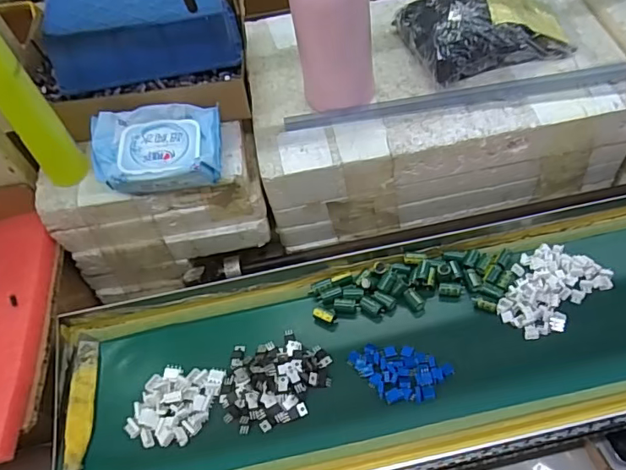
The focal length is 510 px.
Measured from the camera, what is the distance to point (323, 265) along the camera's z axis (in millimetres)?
520

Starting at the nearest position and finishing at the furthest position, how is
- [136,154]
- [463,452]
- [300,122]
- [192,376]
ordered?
[463,452], [192,376], [136,154], [300,122]

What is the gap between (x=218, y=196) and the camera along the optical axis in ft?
1.803

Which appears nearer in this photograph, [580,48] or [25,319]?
[25,319]

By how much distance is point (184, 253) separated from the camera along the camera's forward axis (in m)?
0.599

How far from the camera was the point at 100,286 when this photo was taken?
2.088 ft

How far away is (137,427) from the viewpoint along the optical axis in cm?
45.1

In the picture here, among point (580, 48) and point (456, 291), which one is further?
point (580, 48)

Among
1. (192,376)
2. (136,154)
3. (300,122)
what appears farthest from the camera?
(300,122)

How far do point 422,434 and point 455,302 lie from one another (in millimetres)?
137

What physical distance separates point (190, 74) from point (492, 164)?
13.88 inches

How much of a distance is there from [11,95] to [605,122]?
587 mm

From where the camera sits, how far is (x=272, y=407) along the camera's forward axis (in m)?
0.439

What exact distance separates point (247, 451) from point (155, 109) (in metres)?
0.350

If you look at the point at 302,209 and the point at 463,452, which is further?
the point at 302,209

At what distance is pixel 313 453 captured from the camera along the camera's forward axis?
0.415 m

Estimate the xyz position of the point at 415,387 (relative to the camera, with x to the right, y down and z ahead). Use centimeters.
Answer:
(9.0, 13.4, 43.1)

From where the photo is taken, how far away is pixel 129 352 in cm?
50.9

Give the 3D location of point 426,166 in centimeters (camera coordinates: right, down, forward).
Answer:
(12.8, -7.7, 56.4)

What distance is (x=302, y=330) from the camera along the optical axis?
491mm

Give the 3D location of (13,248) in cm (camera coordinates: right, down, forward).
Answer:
(-31.0, 1.6, 55.7)

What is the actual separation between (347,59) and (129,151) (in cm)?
23.9

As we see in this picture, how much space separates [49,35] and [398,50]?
14.78 inches
